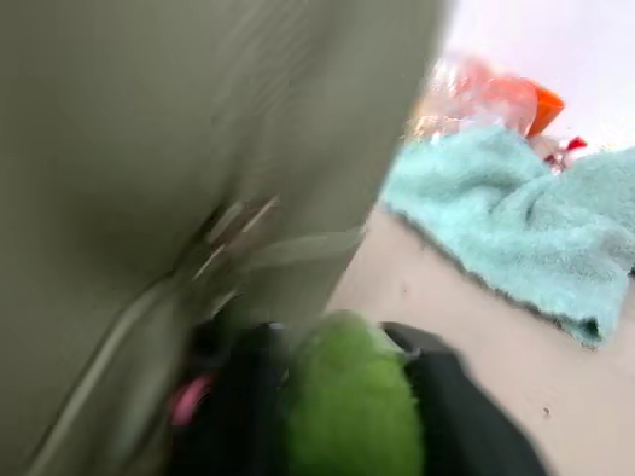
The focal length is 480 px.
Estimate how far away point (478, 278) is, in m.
0.271
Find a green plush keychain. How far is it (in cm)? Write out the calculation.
Location: (351, 441)
Edge pixels: (286, 445), (421, 445)
Size in the image = 421 - 286 = 135 px
Actual size ≈ 1.8 cm
Distance from the camera = focal length * actual size / size in the image = 480 * 1.8 / 135 = 6.4 cm
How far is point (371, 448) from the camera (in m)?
0.063
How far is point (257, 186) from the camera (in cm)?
8.2
